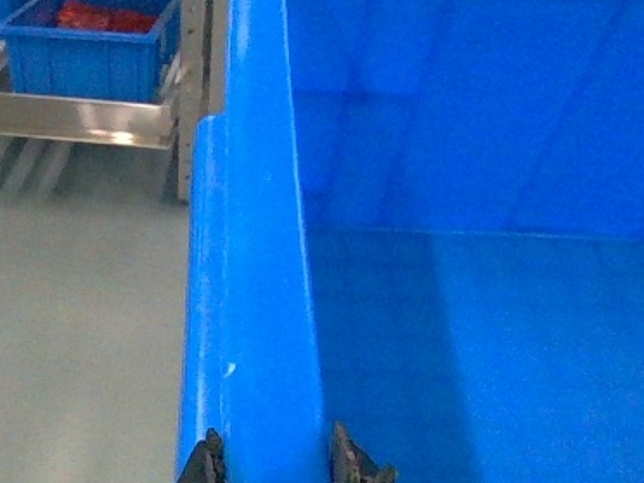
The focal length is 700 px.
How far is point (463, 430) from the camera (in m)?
0.281
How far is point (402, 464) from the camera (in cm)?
27.0
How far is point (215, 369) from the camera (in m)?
0.118
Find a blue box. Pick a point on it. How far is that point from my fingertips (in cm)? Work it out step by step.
Where the fingertips would meet: pixel (279, 468), depth ≈ 10.0 cm
Blue box: pixel (52, 61), depth ≈ 147.2 cm
Ahead = object depth - fingertip depth = 147.2 - 10.0 = 137.2 cm
Right of the fingertips ≈ -36.0 cm
Down from the fingertips ≈ -55.2 cm
Straight-line distance = √(ahead² + right² + down²) = √(137.2² + (-36.0)² + (-55.2)²) = 152.2 cm
